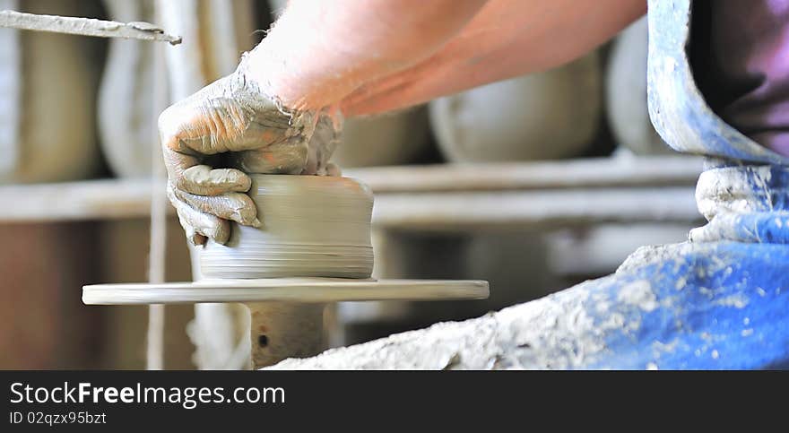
Q1. Given the spot at (191, 159) and the spot at (525, 359), return the one closer to the camera.
A1. the spot at (525, 359)

Q2. Find the depth of the potter's wheel at pixel (283, 292).
A2. ~106 cm

Q3. Give an estimate of the distance between the potter's wheel at pixel (283, 292) and the spot at (259, 108).
A3. ~16 cm

Q4. Could you estimate how far the spot at (259, 108) is from the camera?
A4. ~111 cm

Q5. Estimate the distance from the camera to the spot at (754, 85).
A5. ~99 cm

Q6. For the log: distance between the spot at (191, 159) and the spot at (754, 85)?
A6. ~46 cm

